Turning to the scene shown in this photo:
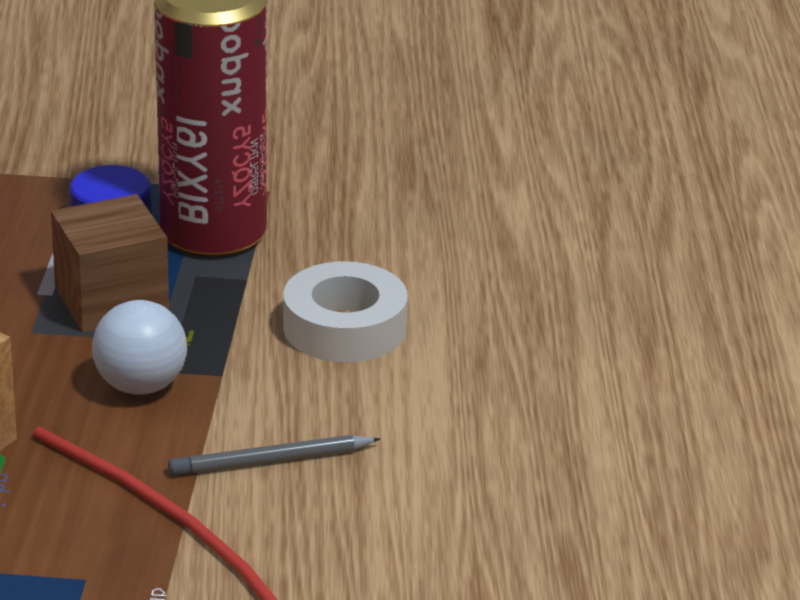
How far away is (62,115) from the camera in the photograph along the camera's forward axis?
4.740 ft

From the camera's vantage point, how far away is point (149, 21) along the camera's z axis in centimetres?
154.2

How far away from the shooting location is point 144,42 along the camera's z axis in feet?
4.99

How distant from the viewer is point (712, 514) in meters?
1.16

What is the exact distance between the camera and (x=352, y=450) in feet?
3.90

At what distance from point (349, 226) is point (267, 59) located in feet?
0.61

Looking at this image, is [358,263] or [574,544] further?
[358,263]

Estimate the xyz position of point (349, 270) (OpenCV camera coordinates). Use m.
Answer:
(-0.024, -0.014, 1.283)

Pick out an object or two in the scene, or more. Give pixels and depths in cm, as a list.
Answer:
- pen (267, 454): 117.7 cm

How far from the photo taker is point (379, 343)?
1.25m

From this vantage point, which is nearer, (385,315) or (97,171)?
(385,315)

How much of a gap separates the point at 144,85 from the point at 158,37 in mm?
205

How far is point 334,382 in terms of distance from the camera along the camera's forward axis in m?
1.24

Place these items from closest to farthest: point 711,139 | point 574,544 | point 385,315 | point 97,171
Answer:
point 574,544, point 385,315, point 97,171, point 711,139

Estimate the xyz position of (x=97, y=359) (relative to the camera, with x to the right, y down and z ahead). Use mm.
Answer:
(-136, 27, 1208)

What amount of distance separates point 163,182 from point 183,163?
0.02 metres

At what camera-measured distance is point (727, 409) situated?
122.7cm

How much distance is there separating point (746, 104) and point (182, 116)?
0.35 metres
